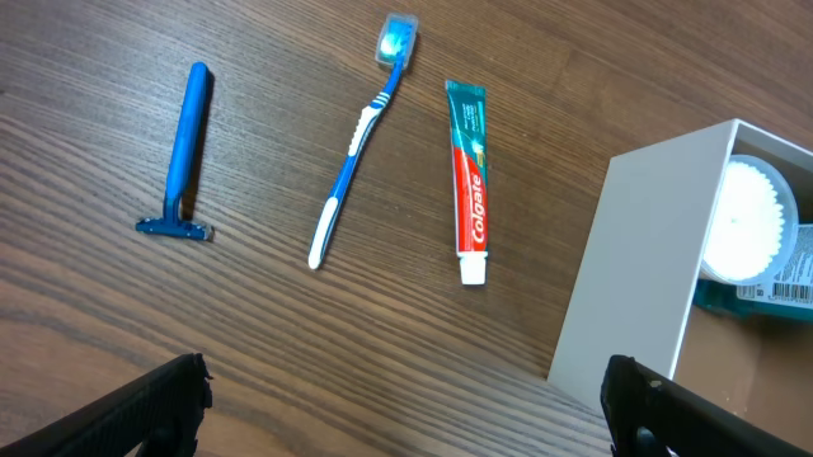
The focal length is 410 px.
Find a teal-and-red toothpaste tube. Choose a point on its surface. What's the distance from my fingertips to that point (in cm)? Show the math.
Where the fingertips would meet: pixel (402, 375), depth ≈ 9.5 cm
Teal-and-red toothpaste tube: pixel (466, 95), depth ≈ 29.4 cm
Ahead = object depth - fingertip depth = 29.4 - 9.5 = 19.9 cm
Right of the fingertips ≈ 4.4 cm
Down from the fingertips ≈ -12.9 cm
Straight-line distance = √(ahead² + right² + down²) = √(19.9² + 4.4² + (-12.9)²) = 24.1 cm
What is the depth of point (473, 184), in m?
0.283
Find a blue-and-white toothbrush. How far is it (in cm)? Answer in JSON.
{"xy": [399, 32], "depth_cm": 28.4}
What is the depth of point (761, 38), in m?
0.357
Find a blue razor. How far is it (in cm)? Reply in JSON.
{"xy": [168, 226], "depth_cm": 25.4}
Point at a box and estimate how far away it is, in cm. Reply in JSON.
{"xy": [738, 361], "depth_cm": 33.8}
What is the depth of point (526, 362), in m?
0.305
